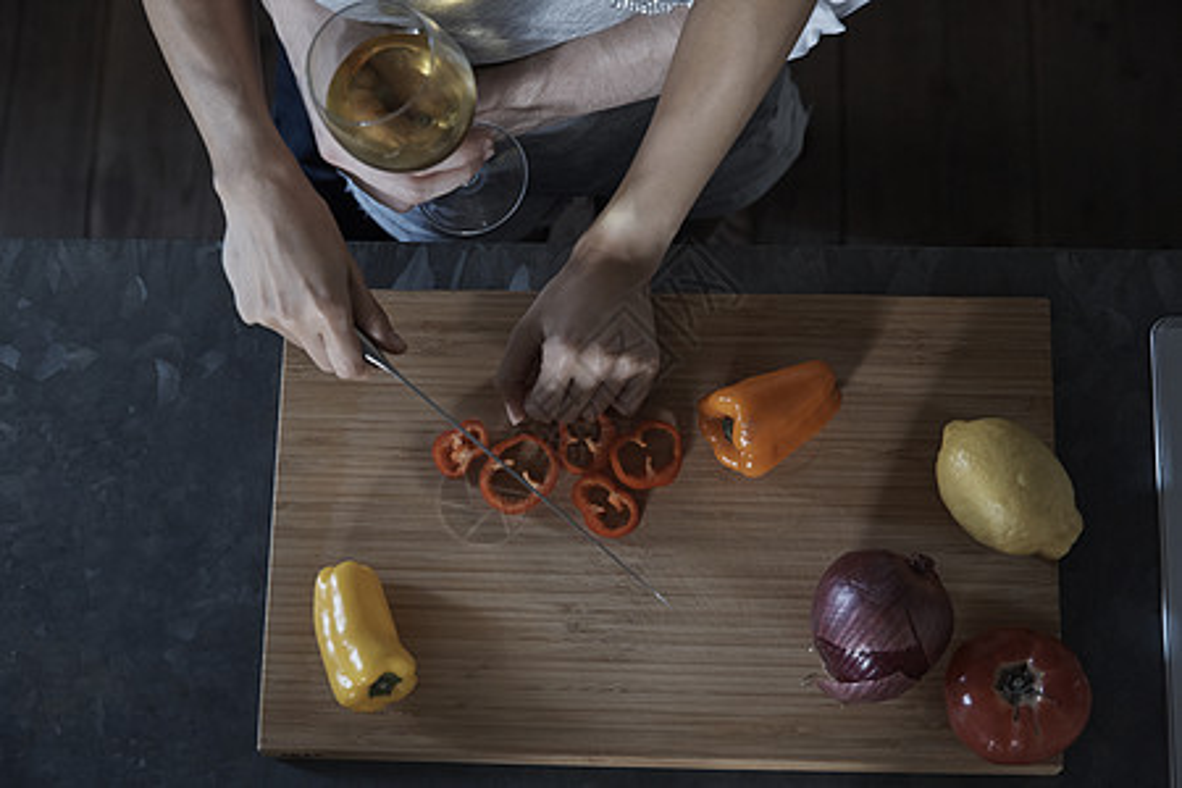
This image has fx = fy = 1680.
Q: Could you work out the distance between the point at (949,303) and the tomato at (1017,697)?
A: about 23.1 centimetres
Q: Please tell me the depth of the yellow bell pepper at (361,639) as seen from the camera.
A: about 90.2 centimetres
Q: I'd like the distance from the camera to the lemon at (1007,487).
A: about 90.2 centimetres
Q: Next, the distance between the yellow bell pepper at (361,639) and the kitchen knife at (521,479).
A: about 12.3 centimetres
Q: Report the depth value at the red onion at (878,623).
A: about 87.7 centimetres
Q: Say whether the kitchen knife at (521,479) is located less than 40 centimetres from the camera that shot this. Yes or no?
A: no
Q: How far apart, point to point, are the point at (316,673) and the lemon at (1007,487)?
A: about 39.0 centimetres
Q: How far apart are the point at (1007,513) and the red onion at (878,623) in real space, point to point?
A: about 9.6 centimetres
